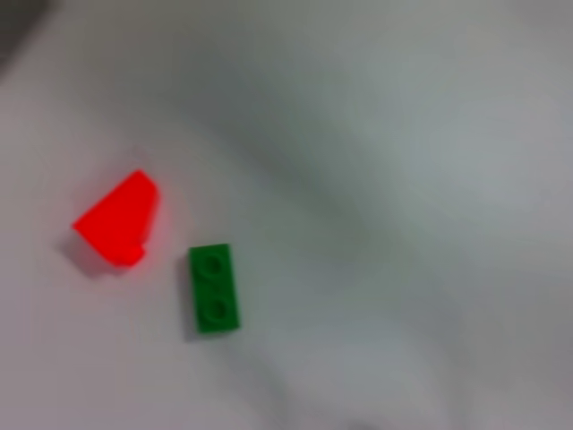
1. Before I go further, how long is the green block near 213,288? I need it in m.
0.033 metres
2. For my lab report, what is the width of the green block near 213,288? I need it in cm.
1.6 centimetres
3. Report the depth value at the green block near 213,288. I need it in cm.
20.1 centimetres
